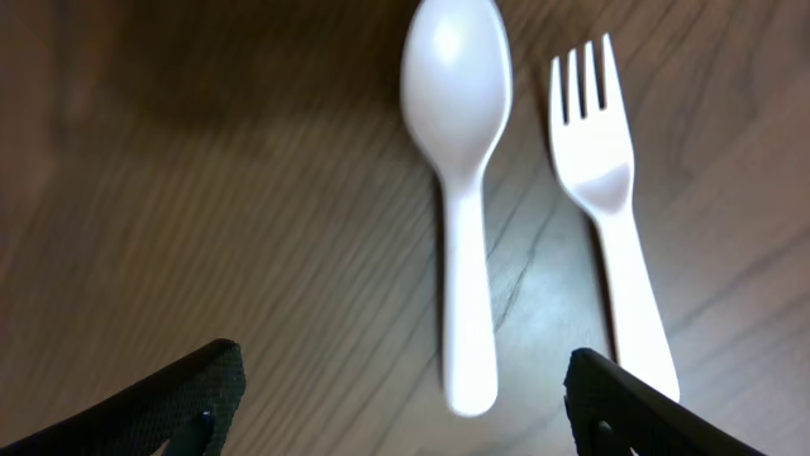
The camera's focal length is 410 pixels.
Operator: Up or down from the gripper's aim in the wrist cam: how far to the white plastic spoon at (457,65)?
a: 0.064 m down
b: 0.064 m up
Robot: b: 0.064 m up
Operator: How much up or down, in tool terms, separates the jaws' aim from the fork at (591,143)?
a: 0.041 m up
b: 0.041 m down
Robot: a: 0.041 m up
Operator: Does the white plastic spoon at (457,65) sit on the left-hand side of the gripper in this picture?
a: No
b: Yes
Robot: a: No
